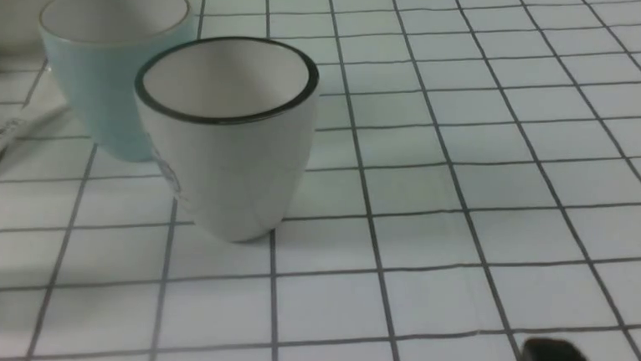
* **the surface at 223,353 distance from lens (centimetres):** 30.0
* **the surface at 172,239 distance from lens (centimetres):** 35.5
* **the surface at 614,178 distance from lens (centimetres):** 38.5
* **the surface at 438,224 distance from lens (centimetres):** 35.9
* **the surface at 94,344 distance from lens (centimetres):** 30.5
